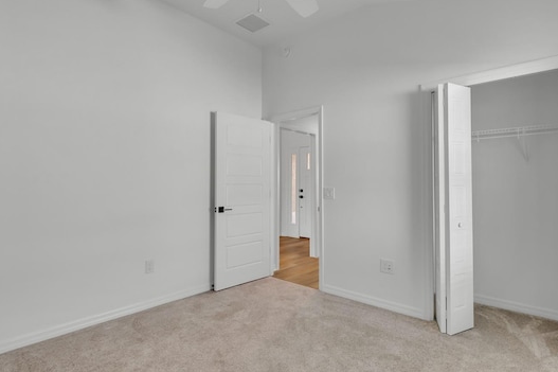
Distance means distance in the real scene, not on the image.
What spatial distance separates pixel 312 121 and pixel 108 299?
4086 millimetres

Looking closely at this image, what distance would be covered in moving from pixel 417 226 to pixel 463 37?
1.65m

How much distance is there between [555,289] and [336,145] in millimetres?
2337

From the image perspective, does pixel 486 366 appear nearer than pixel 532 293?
Yes

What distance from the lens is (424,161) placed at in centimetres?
289

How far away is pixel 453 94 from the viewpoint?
2.60 meters

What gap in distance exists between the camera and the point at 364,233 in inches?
131

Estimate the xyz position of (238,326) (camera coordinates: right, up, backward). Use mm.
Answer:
(-332, -1165, -2796)

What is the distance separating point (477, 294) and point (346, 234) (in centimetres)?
140

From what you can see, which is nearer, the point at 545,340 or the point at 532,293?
the point at 545,340

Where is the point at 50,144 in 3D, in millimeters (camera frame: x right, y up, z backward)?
(-1783, 326, -2616)

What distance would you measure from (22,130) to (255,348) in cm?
234

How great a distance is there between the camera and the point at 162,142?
3.33 m

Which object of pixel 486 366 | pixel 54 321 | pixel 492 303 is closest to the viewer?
pixel 486 366

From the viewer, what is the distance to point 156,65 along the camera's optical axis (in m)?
3.28

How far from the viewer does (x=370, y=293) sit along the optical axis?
3.29 meters

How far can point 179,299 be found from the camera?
3.46 meters

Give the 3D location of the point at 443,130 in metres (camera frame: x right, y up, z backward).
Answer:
(1.33, 0.45, -2.63)

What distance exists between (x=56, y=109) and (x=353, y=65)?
273 centimetres

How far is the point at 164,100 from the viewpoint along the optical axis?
335cm

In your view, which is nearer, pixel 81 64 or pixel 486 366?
pixel 486 366

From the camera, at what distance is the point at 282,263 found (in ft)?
16.2

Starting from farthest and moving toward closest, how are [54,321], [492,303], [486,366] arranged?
[492,303], [54,321], [486,366]
